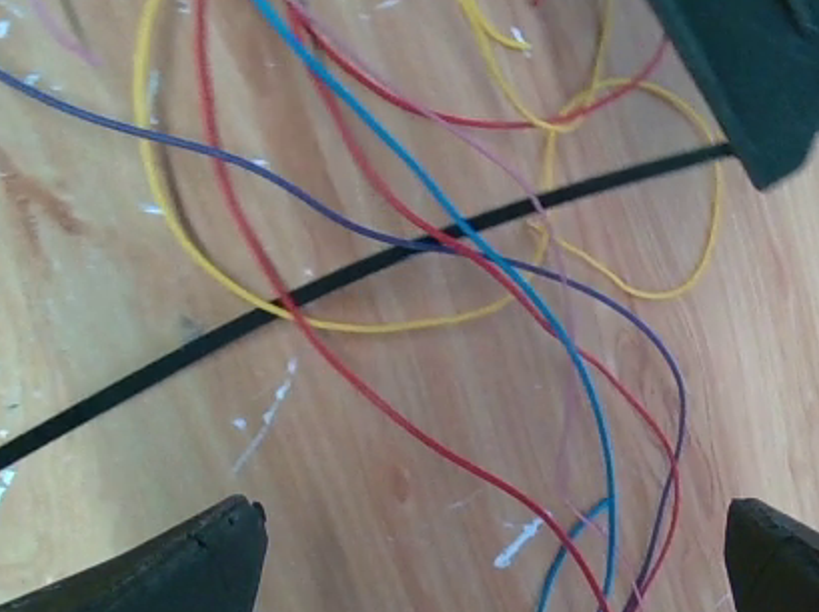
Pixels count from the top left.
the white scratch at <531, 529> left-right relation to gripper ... Right
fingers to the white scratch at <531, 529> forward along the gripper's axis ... 5.1 cm
